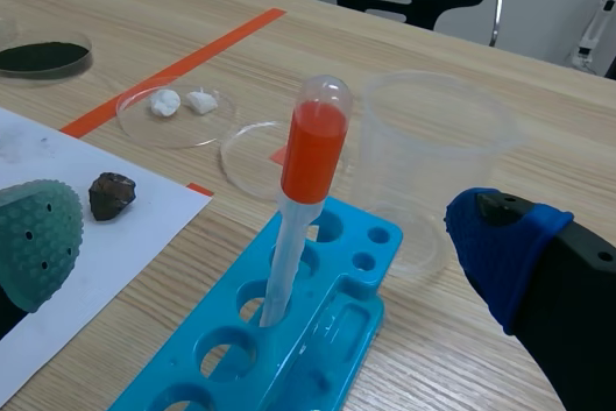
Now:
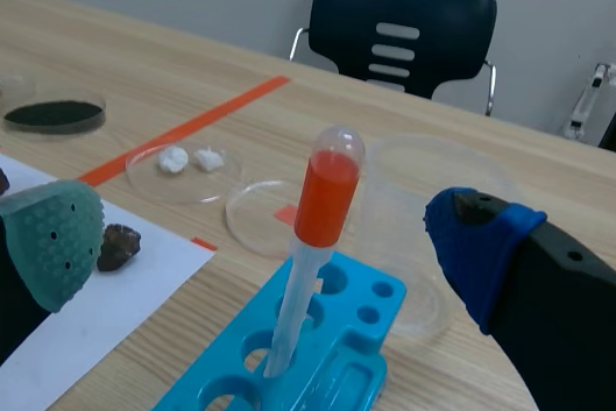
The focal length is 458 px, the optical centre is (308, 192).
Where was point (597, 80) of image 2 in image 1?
[610, 3]
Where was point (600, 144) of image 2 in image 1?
[607, 73]
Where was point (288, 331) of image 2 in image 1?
[281, 283]
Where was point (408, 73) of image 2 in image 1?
[409, 1]
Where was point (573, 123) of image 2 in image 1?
[581, 50]
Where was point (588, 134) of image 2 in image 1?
[596, 61]
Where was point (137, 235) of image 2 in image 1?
[132, 183]
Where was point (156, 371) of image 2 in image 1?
[158, 317]
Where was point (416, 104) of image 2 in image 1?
[417, 36]
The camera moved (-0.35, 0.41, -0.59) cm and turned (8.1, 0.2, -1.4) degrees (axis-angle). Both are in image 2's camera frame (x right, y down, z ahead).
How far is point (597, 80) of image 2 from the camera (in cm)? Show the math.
In image 1: (610, 3)
Lens distortion: small
Corrected for the turn = (610, 3) rotated by (-8.1, -0.2, 1.4) degrees = (598, 82)
Disparity in y = 82 - 80 = 2 px, too small to triangulate
Estimated depth: about 153.9 cm
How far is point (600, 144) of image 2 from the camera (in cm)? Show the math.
In image 1: (607, 73)
Lens distortion: small
Corrected for the turn = (607, 73) rotated by (-8.1, -0.2, 1.4) degrees = (599, 147)
Disparity in y = 147 - 144 = 3 px, too small to triangulate
Estimated depth: about 167.2 cm
